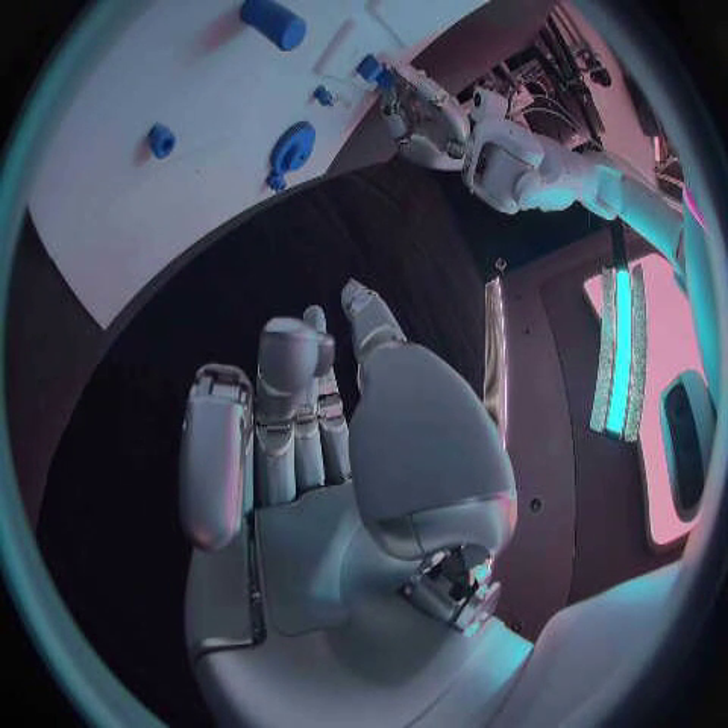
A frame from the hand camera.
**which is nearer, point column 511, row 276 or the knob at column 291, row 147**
knob at column 291, row 147

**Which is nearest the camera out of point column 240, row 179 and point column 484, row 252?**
point column 240, row 179

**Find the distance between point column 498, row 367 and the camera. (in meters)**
1.8

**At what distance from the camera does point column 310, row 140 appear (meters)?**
0.2

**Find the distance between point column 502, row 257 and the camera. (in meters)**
2.1

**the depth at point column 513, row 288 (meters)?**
2.0

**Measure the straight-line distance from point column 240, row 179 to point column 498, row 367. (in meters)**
2.2

